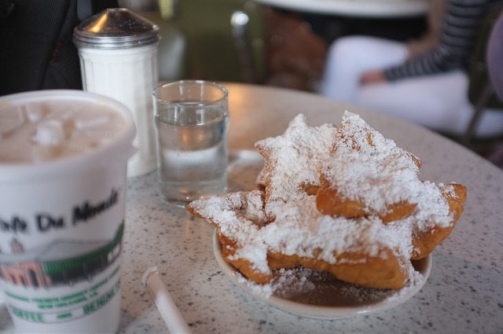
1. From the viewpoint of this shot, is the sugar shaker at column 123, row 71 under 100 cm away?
yes
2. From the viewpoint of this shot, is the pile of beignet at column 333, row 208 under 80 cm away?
yes
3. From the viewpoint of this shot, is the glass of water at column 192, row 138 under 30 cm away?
no
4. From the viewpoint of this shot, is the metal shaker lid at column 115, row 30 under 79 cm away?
yes
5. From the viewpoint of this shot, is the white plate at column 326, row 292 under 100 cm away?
yes
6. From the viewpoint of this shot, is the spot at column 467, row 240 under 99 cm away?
yes
